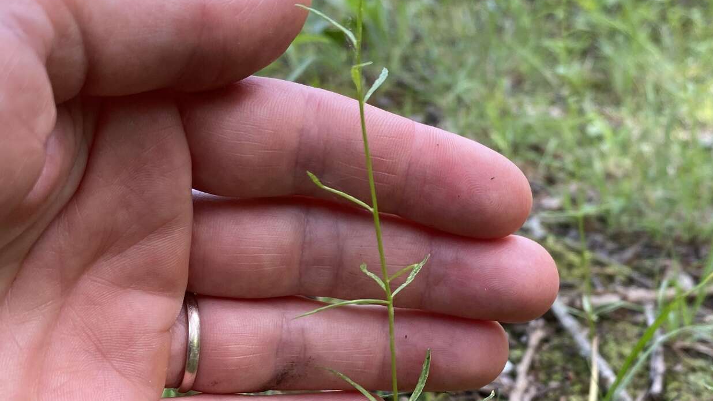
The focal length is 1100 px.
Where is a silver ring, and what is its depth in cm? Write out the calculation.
Pixel: (191, 343)
Opposite edges: (189, 390), (192, 293)
Apparent size = √((192 - 189)² + (390 - 293)²) = 97 px
True size ≈ 2.3 cm
Depth = focal length · true size / apparent size = 1100 · 2.3 / 97 = 26.1 cm
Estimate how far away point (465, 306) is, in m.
0.272
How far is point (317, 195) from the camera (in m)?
0.268
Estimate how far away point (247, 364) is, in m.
0.267
